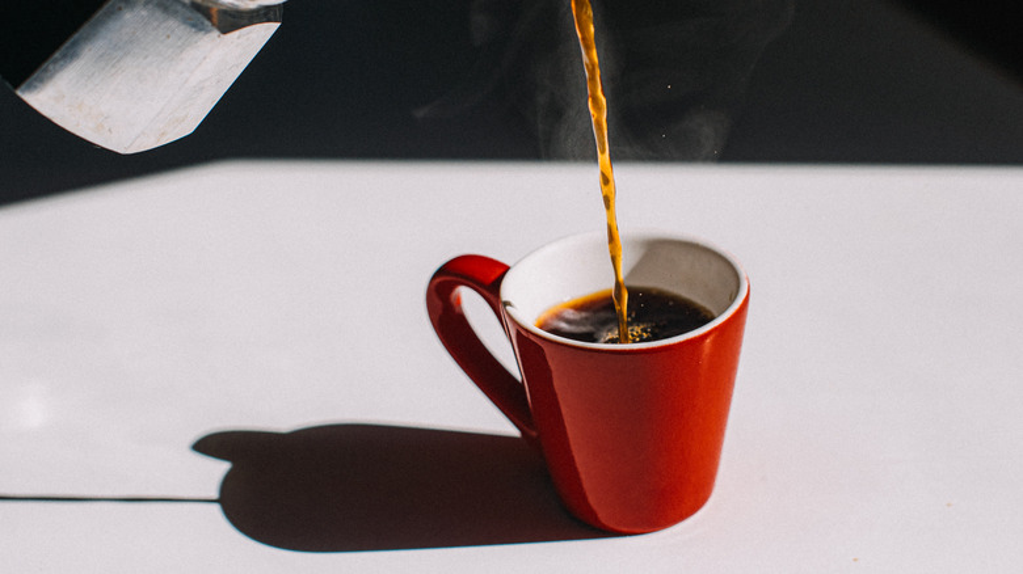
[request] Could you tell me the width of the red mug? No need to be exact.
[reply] Approx. 10 cm
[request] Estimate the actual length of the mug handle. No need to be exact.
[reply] Approx. 8 cm
